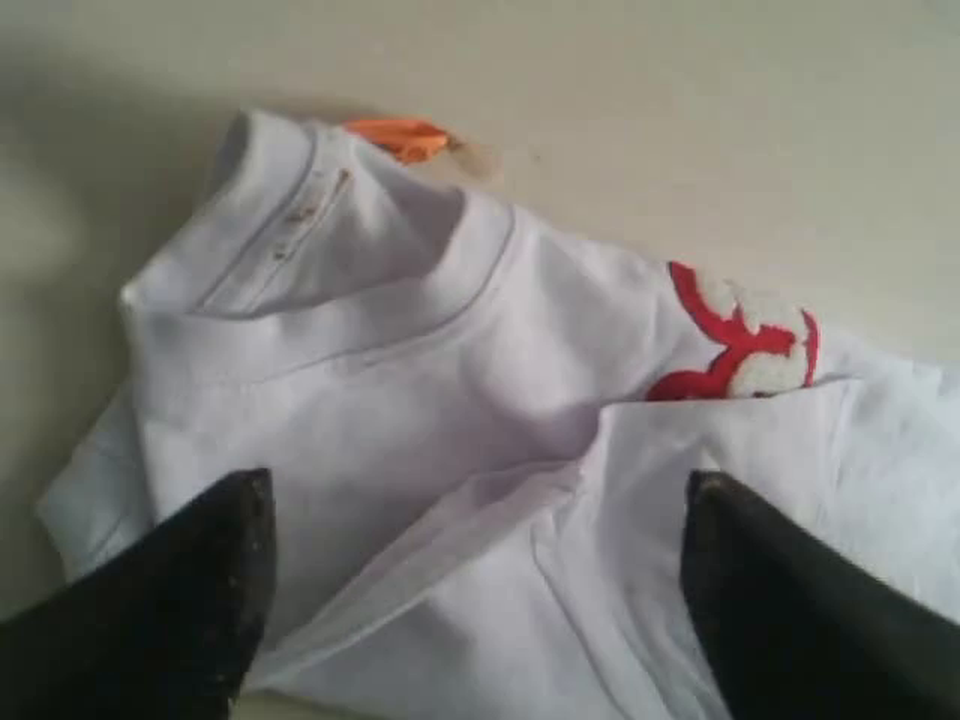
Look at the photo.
For alignment with the orange neck tag at (399, 138), would you move the gripper left or right?
Answer:
Left
For alignment with the ribbed collar at (345, 300), would you move the gripper left or right?
Answer:
Left
To aim straight at the orange neck tag at (399, 138), how far up or down in the gripper's frame should the gripper travel?
Answer:
Up by 5 centimeters
Determine if the end effector, advanced 20 centimeters along its pointing direction, would still be short of the ribbed collar at (345, 300). Reply YES or NO.
Answer:
NO
What's the approach-axis offset to the orange neck tag at (399, 138) from the fingertips?
Answer:
14 centimeters
